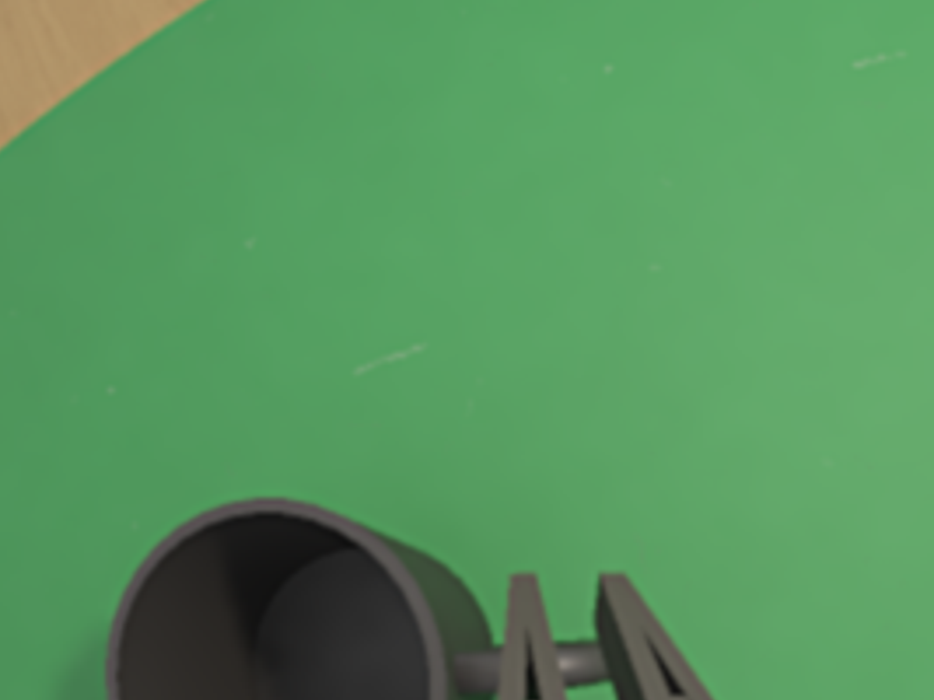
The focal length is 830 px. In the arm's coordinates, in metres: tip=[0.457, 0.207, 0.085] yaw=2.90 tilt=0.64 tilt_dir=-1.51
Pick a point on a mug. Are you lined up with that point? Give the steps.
Mug: at (299, 677)
Where the gripper would land if lowered vertically: (582, 613)
Offset right in the picture: about -0.084 m
Offset up in the picture: about -0.020 m
Picture right, in the arm's axes = (cos(yaw), sin(yaw)) = (cos(2.90), sin(2.90)) = (-0.971, 0.239)
Picture up, in the arm's axes = (-sin(yaw), cos(yaw)) = (-0.239, -0.971)
Move = offset right * picture right + offset up * picture up = -0.084 * (-0.971, 0.239) + (-0.020) * (-0.239, -0.971) = (0.086, -0.001) m
Target = tip + move = (0.457, 0.207) + (0.086, -0.001) = (0.543, 0.206) m
Distance to move = sqrt(0.086^2 + (-0.001)^2) = 0.086 m
Lined up (within 0.02 m)? 0.086 >= 0.02, so no
